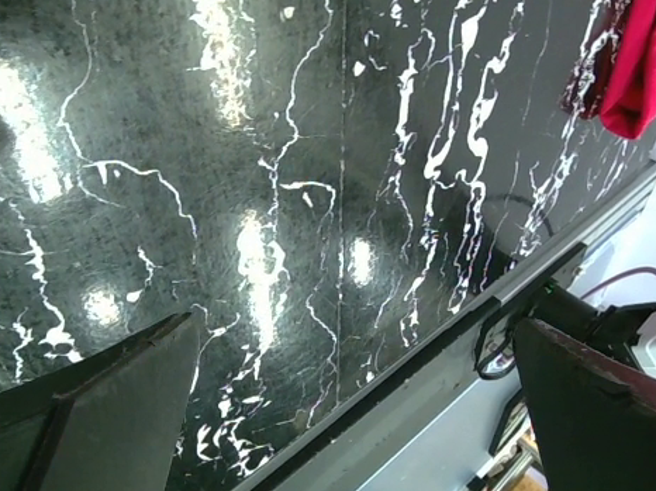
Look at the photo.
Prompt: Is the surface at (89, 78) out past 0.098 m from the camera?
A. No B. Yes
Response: B

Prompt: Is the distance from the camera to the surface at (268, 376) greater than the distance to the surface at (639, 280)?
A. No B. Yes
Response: A

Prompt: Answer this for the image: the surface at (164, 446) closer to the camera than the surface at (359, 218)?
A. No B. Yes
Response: B

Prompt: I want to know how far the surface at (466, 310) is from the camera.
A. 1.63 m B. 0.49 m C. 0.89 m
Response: B

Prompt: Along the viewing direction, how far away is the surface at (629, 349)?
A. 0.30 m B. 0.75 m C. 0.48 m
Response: C

